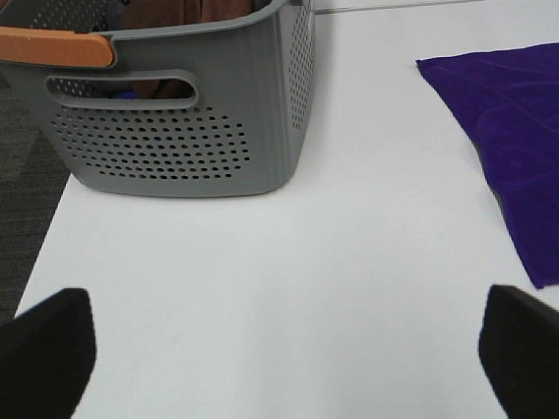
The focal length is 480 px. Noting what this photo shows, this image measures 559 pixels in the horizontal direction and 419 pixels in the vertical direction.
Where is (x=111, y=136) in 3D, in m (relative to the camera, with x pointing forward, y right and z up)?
(0.428, -0.147, 0.064)

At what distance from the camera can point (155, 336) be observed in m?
0.40

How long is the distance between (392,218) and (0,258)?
141.0cm

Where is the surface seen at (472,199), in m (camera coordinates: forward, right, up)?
(0.449, 0.179, 0.010)

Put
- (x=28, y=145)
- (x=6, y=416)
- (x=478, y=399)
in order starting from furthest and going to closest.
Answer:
(x=28, y=145) > (x=478, y=399) > (x=6, y=416)

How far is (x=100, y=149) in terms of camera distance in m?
0.45

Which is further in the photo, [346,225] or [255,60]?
[346,225]

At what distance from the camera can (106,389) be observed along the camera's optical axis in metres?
0.38

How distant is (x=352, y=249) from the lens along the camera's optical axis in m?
0.43

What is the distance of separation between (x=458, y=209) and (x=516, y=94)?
0.17m

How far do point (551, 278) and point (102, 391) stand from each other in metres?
0.36

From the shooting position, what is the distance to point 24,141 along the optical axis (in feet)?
5.98

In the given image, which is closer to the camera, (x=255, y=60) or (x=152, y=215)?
(x=255, y=60)

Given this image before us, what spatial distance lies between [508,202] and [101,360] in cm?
37.1

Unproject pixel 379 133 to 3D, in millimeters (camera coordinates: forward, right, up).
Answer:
(517, 107, 82)

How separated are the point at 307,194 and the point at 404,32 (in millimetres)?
293

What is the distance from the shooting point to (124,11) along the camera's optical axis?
56.7 cm

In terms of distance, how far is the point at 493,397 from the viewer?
0.34 meters

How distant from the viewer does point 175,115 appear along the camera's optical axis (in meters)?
0.40

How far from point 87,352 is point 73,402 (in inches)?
0.43

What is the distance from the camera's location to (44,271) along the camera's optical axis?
1.504 feet

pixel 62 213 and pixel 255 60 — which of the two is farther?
pixel 62 213

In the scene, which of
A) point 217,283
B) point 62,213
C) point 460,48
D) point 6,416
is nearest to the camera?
point 6,416
